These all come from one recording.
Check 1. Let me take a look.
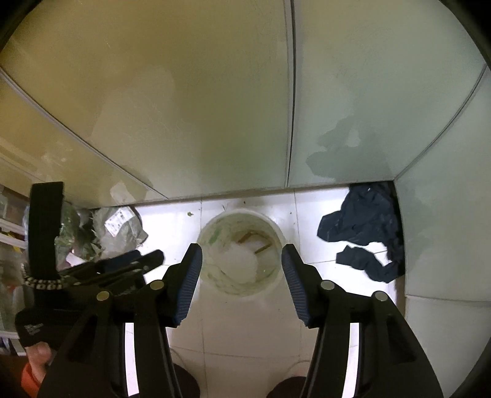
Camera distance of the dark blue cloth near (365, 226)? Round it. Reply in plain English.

The dark blue cloth near (365, 226) sits 43 cm from the camera.

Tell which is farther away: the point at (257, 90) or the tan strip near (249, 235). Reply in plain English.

Ranking the point at (257, 90) and the tan strip near (249, 235) by depth, the farther comes out as the tan strip near (249, 235).

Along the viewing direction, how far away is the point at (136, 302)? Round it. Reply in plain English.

Seen from the camera, the point at (136, 302) lies at a depth of 6 cm.

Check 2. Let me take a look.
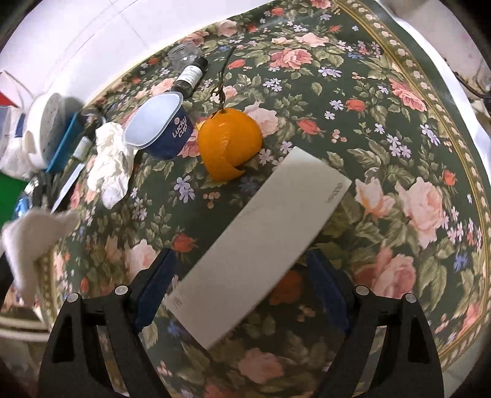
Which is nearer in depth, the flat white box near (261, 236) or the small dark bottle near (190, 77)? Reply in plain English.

Measured from the camera, the closer of the flat white box near (261, 236) and the small dark bottle near (190, 77) is the flat white box.

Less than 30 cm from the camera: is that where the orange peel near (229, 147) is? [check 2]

yes

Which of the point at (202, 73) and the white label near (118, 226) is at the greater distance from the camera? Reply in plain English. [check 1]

When the point at (202, 73) and the white label near (118, 226) are compared by camera distance, the farther is the white label near (118, 226).

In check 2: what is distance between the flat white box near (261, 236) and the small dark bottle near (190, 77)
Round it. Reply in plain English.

Between the flat white box near (261, 236) and the small dark bottle near (190, 77), the distance is 20 cm.

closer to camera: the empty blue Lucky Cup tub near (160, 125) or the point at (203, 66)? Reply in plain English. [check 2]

Between the empty blue Lucky Cup tub near (160, 125) and the point at (203, 66), the one closer to the camera is the empty blue Lucky Cup tub near (160, 125).

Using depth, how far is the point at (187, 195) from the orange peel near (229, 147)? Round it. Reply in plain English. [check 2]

The distance separating the point at (187, 195) and the orange peel near (229, 147) is roughly 6 cm.

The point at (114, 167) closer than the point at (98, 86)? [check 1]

no

